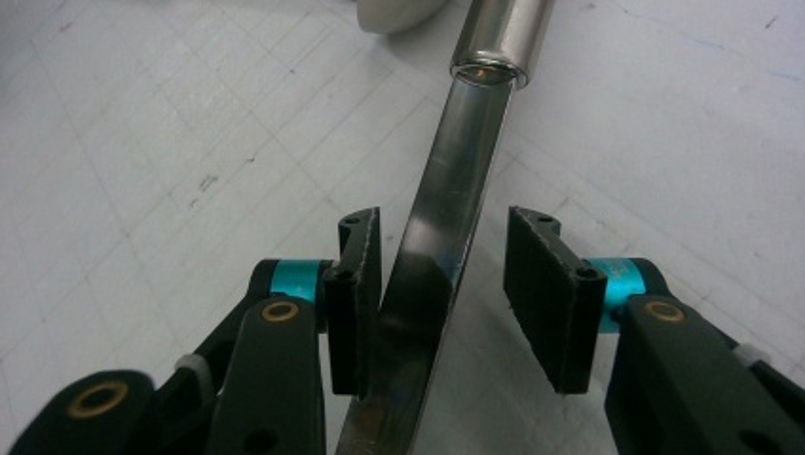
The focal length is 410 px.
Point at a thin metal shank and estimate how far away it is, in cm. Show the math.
Pixel: (380, 421)
Edge pixels: (397, 260), (460, 278)
Span in the image = sqrt((460 - 397)^2 + (278 - 260)^2) = 66 px
True span: about 1.4 cm
Depth = focal length * true span / span in the image = 410 * 1.4 / 66 = 8.7 cm
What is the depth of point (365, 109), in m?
0.147
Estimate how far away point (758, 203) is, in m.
0.097
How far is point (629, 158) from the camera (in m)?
0.110
